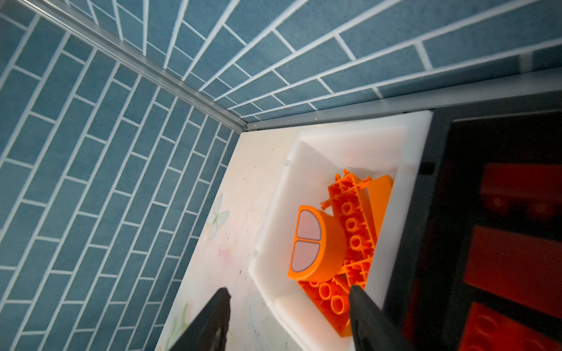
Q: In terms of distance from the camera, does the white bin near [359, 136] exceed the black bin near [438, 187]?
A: Yes
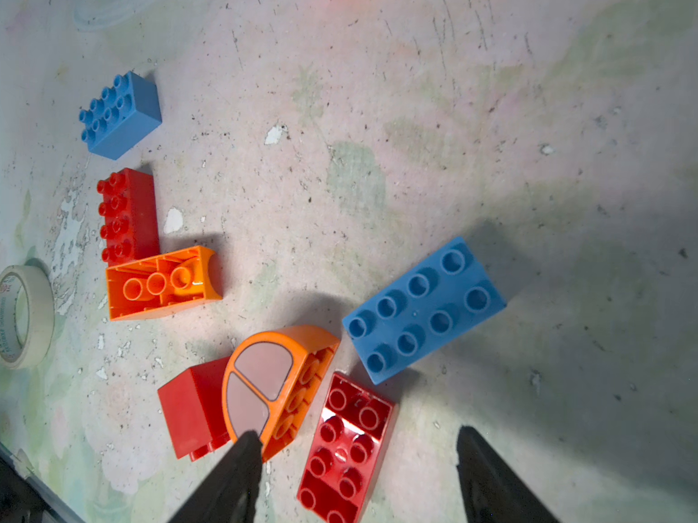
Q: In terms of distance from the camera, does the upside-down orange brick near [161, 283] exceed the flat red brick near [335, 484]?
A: Yes
